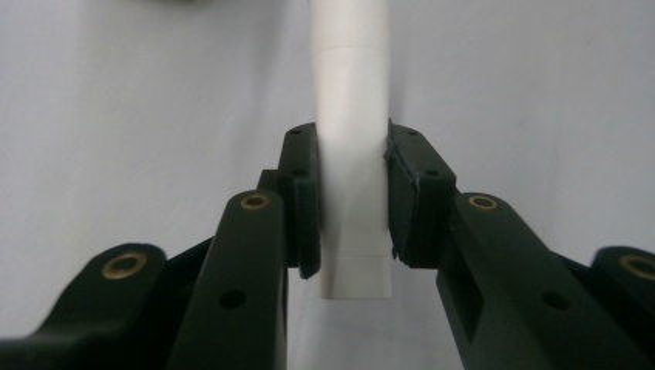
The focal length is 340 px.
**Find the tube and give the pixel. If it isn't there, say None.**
x=351, y=154

